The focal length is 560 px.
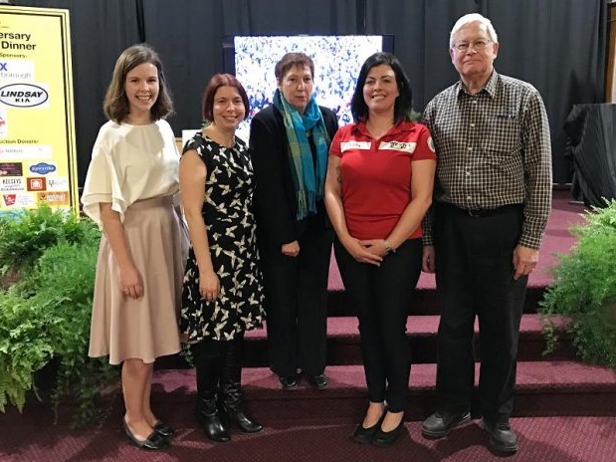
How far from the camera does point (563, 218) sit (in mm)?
4913

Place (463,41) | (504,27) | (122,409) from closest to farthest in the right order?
1. (463,41)
2. (122,409)
3. (504,27)

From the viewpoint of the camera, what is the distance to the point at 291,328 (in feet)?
7.75

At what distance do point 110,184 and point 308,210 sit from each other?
746 mm

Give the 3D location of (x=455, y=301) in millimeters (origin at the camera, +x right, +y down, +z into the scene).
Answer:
(581, 277, 2226)

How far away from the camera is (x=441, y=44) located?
6.00m

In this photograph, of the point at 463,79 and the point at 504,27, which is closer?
the point at 463,79

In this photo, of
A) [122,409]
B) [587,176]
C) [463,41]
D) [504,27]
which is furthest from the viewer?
[504,27]

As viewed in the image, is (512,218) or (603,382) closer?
(512,218)

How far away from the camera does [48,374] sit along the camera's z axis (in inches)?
102

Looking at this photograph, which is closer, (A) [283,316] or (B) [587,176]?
(A) [283,316]

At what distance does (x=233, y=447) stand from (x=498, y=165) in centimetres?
150

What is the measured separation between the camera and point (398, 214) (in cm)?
207

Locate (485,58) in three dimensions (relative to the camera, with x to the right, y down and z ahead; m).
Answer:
(0.64, -0.62, 2.03)

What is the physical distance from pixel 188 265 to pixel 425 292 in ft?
4.74

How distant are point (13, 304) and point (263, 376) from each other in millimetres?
1160

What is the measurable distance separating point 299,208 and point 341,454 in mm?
994

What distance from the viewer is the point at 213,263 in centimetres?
213

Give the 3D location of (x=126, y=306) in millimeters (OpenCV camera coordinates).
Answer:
(-686, 285, 2126)

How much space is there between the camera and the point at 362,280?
215cm

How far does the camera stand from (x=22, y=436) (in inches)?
94.9

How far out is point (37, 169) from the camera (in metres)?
4.66

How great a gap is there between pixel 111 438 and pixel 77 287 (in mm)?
685
